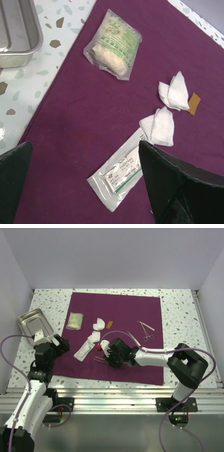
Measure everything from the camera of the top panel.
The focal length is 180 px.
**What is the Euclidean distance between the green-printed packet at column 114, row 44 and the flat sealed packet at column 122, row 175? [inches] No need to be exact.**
8 in

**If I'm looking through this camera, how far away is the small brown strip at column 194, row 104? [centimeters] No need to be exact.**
40 cm

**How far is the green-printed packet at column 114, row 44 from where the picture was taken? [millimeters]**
305 mm

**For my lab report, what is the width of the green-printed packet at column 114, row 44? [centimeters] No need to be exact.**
8 cm

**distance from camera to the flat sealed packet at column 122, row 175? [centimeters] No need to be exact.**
27 cm

